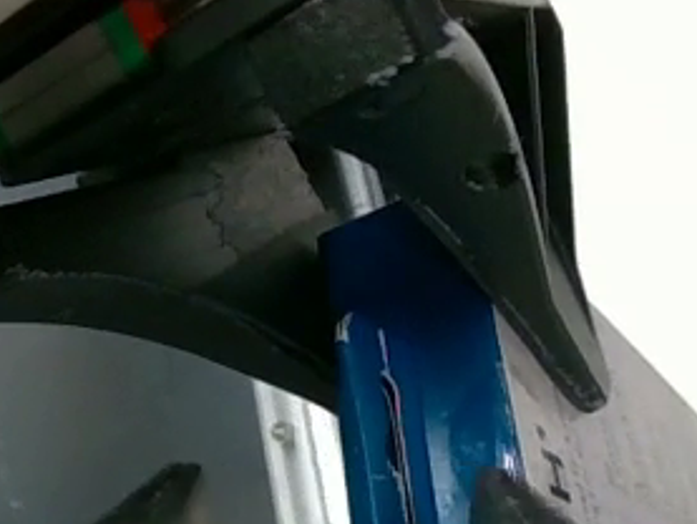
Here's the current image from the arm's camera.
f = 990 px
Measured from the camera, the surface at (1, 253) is 5.4 in away.
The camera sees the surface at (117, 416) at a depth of 22.7 in.
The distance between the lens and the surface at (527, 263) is 6.5 in.
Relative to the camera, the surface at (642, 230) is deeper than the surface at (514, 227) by 11.8 in.
